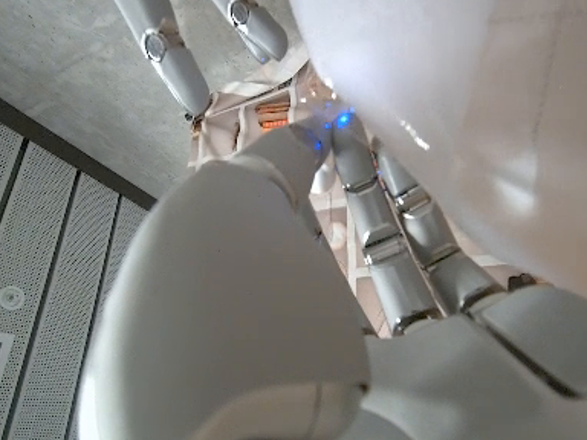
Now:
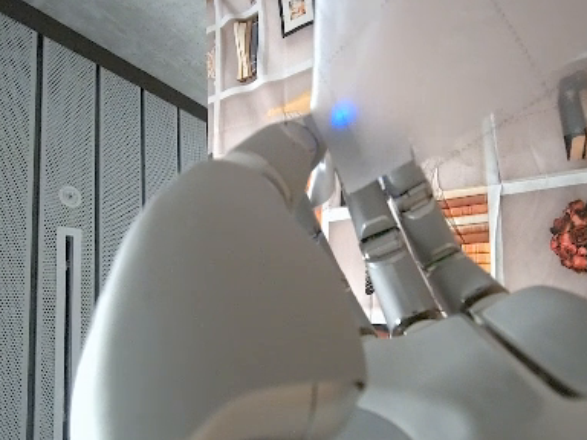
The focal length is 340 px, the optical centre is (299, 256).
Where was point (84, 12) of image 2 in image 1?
[76, 127]
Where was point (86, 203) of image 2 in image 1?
[28, 306]
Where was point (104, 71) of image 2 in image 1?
[85, 176]
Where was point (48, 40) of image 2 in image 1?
[33, 144]
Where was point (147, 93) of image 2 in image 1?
[125, 200]
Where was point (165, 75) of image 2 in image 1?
[147, 186]
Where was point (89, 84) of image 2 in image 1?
[64, 188]
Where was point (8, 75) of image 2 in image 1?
out of view
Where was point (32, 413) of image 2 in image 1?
out of view
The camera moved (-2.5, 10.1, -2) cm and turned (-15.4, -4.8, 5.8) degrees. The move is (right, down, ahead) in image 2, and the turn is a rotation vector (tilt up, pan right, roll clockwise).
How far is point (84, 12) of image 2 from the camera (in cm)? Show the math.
Match in image 1: (76, 127)
Lens distortion: small, but non-square pixels can throw off triangulation
Depth by eye ≈ 121.8 cm
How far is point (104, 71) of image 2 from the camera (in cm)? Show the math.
Match in image 1: (85, 176)
Lens distortion: small, but non-square pixels can throw off triangulation
Depth by eye ≈ 138.0 cm
